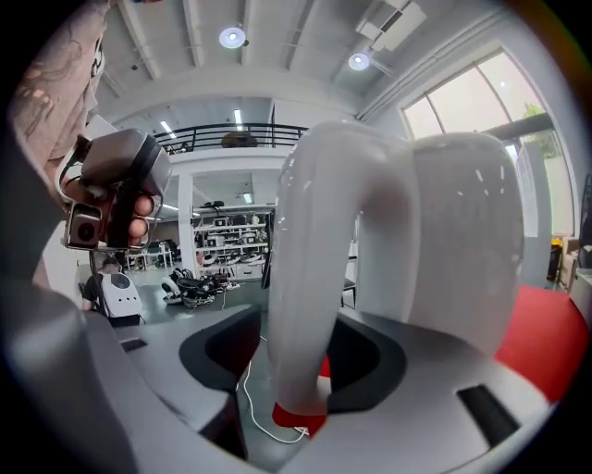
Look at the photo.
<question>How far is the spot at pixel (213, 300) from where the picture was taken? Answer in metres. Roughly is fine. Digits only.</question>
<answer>1.6</answer>
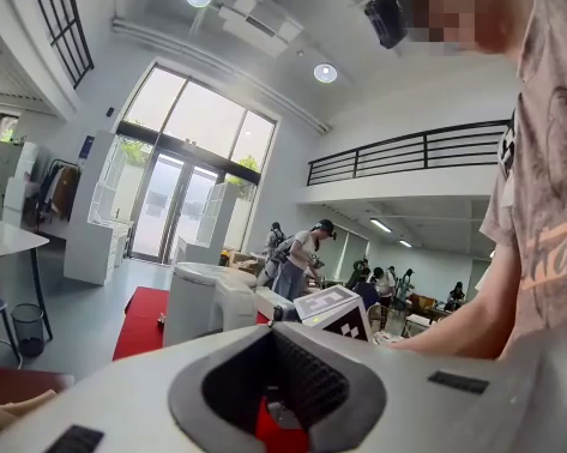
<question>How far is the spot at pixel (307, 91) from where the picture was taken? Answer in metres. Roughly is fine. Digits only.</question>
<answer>4.0</answer>
